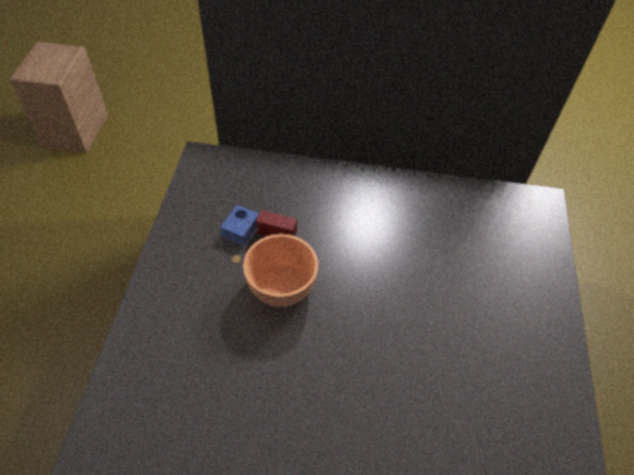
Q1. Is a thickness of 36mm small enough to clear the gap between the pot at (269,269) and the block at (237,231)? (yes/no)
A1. yes

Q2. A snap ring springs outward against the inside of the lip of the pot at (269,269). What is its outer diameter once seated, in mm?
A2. roughly 140mm

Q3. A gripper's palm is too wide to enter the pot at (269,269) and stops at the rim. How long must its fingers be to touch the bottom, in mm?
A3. roughly 77mm

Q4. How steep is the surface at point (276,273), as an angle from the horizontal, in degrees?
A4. roughly 0°

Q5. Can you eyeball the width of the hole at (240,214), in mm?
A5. roughly 28mm

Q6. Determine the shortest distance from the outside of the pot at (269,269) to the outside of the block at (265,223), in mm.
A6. roughly 38mm

